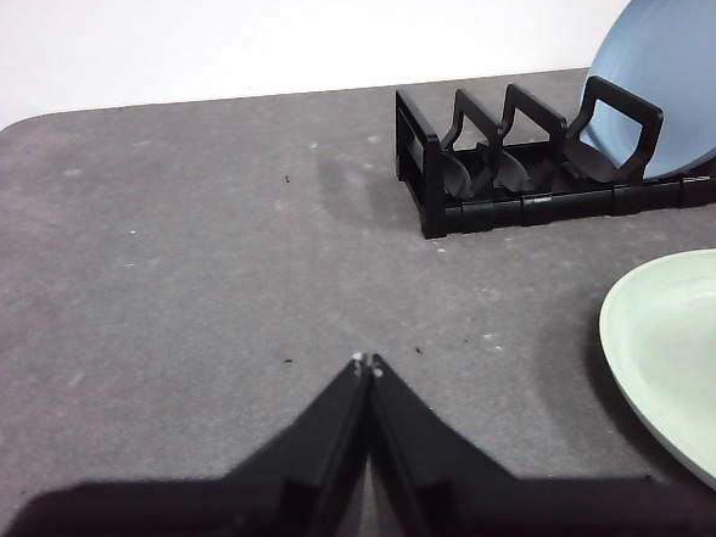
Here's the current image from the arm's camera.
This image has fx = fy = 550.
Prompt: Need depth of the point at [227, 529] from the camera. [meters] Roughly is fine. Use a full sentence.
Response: The point at [227, 529] is at a depth of 0.05 meters.

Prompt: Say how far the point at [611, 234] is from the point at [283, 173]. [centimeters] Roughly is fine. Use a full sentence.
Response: The distance from the point at [611, 234] to the point at [283, 173] is 29 centimeters.

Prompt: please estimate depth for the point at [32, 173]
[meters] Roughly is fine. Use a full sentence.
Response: The point at [32, 173] sits 0.55 meters from the camera.

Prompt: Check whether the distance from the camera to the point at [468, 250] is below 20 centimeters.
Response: No.

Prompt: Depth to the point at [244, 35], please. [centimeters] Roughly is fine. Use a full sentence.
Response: The range from the camera to the point at [244, 35] is 71 centimeters.

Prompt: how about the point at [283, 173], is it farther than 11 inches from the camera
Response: Yes.

